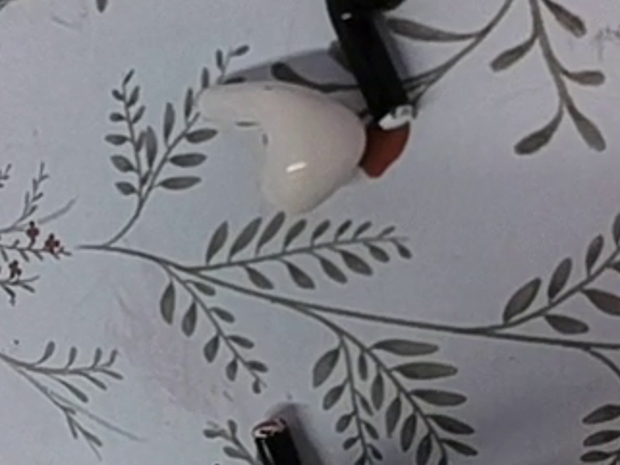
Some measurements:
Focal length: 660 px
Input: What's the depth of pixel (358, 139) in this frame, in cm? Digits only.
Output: 9
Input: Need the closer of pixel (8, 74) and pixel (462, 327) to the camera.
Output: pixel (462, 327)
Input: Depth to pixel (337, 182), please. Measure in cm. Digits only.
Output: 10
